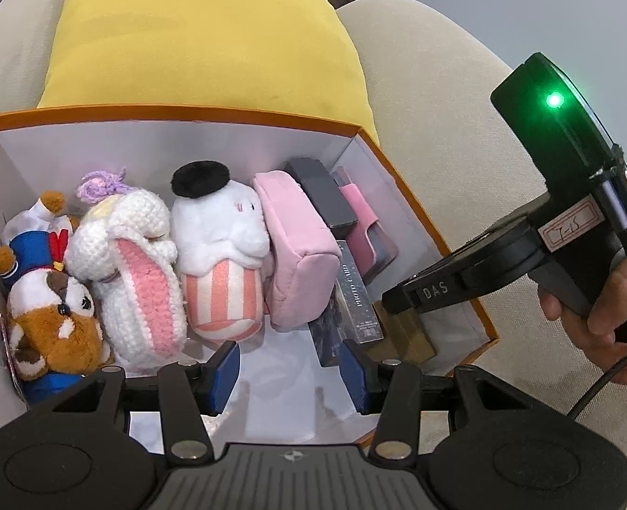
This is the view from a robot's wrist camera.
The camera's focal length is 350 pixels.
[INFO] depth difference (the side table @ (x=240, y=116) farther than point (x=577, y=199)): not in frame
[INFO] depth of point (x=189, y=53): 28.0 cm
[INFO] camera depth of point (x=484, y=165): 39.2 cm
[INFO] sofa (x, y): (x=454, y=108)
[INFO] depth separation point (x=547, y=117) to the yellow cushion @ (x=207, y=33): 16.2 cm
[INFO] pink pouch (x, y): (x=300, y=253)
